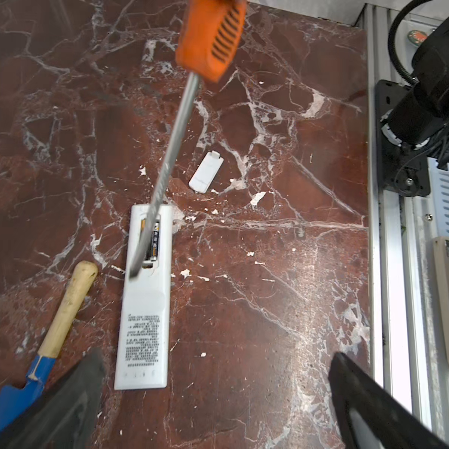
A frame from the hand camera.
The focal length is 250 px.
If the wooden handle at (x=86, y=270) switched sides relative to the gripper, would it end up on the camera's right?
Yes.
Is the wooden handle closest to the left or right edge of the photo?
Left.
